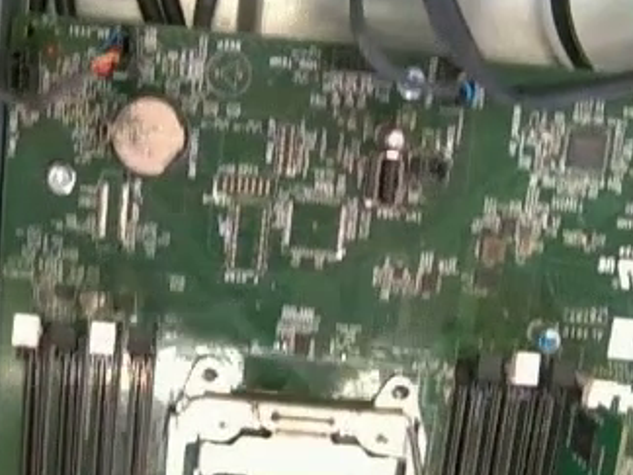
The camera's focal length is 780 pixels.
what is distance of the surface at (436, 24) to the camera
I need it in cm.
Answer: ~16.4 cm
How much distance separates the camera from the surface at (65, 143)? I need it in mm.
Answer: ~213 mm
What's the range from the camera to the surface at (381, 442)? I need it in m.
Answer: ~0.227 m
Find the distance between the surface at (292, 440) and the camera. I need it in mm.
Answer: ~224 mm
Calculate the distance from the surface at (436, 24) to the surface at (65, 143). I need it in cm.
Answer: ~10.9 cm
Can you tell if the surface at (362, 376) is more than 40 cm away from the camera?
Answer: no
